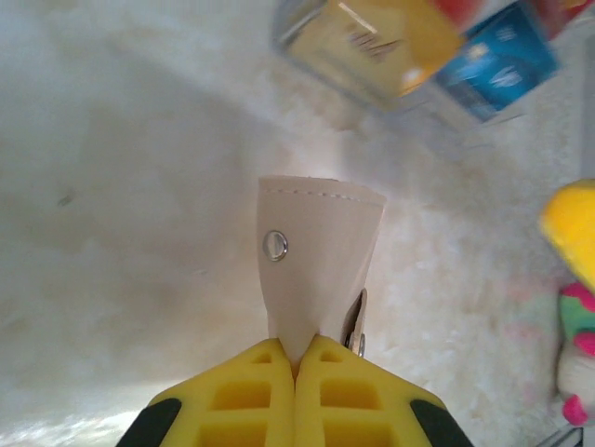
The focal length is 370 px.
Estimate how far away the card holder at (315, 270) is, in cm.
8.2
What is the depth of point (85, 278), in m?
0.127
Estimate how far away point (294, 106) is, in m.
0.191
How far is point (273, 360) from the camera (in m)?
0.080
